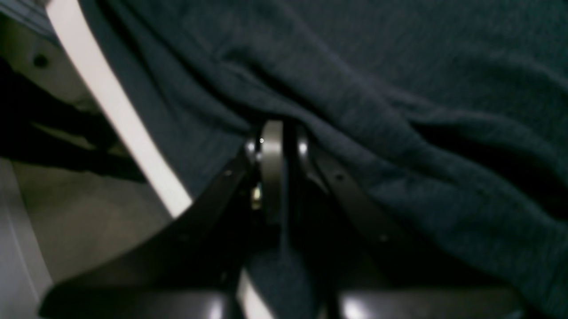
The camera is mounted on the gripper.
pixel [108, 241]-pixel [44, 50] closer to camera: pixel [108, 241]
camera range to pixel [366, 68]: 4.7 inches
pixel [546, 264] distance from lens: 3.4 inches
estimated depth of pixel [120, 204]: 40.2 inches
